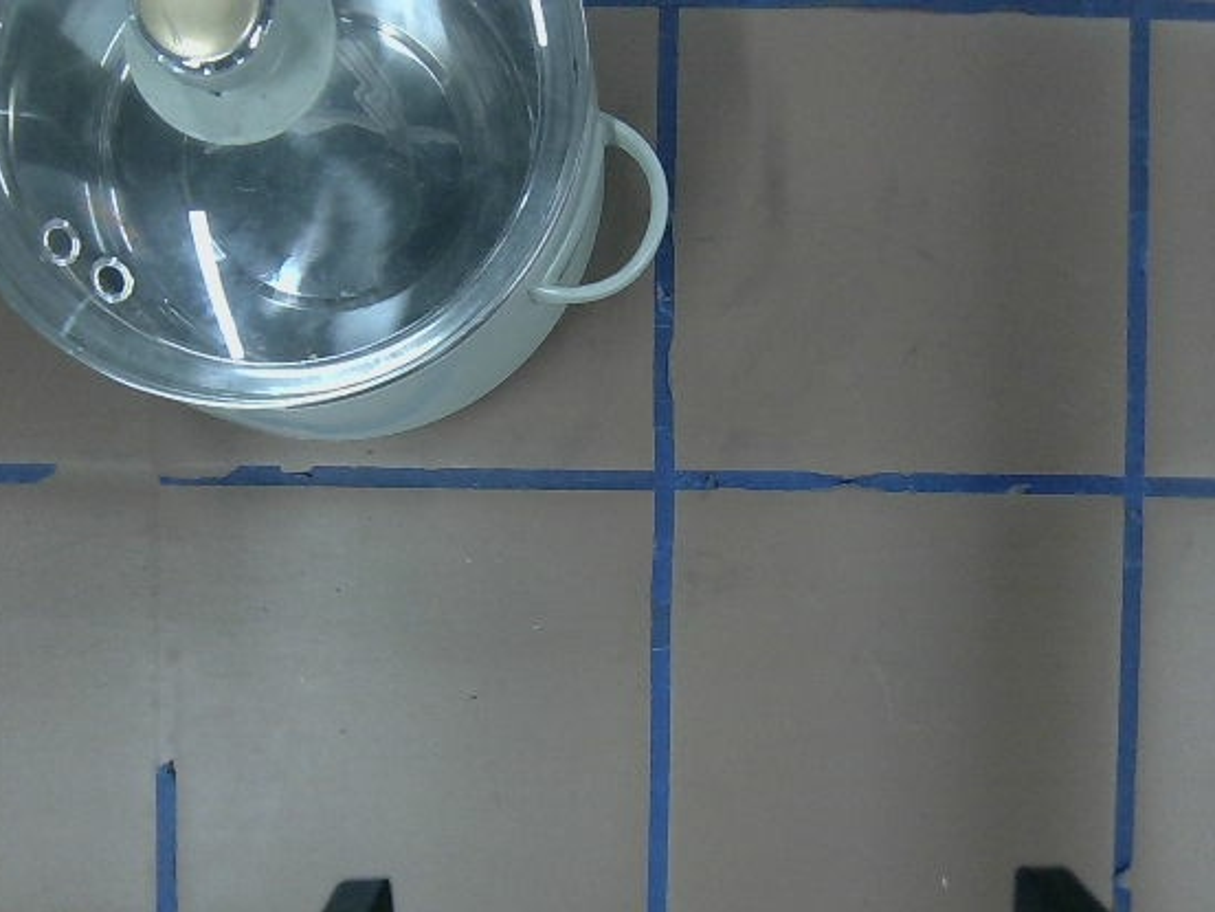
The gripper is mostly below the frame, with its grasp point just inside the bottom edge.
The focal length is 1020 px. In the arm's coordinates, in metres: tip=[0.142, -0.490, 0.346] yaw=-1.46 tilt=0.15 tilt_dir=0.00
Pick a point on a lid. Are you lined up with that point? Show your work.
Lid: at (253, 203)
Going straight down, the gripper lands at: (638, 669)
Gap right in the image ≈ -0.168 m
Gap up in the image ≈ 0.216 m
Image right, in the arm's axes = (cos(yaw), sin(yaw)) = (cos(-1.46), sin(-1.46)) = (0.111, -0.994)
Image up, in the arm's axes = (-sin(yaw), cos(yaw)) = (0.994, 0.111)
Move = gap right * image right + gap up * image up = -0.168 * (0.111, -0.994) + 0.216 * (0.994, 0.111) = (0.196, 0.191) m
New position = tip + move = (0.142, -0.490) + (0.196, 0.191) = (0.338, -0.299) m
Length of the move = sqrt(0.196^2 + 0.191^2) = 0.274 m
Lined up (within 0.02 m)? 0.274 >= 0.02, so no
